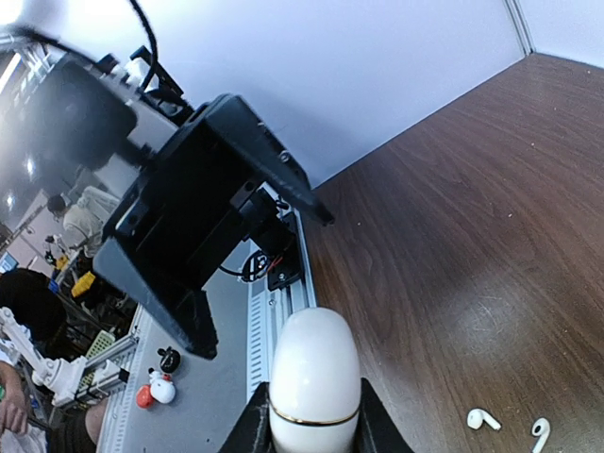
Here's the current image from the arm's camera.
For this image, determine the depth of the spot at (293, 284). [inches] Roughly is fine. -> approx. 20 inches
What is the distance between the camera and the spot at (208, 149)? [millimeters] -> approx. 154 millimeters
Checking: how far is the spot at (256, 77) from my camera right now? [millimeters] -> approx. 617 millimeters
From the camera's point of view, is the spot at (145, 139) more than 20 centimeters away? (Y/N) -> N
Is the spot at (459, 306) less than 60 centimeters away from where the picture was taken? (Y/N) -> Y
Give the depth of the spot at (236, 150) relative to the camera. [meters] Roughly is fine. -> approx. 0.13 meters
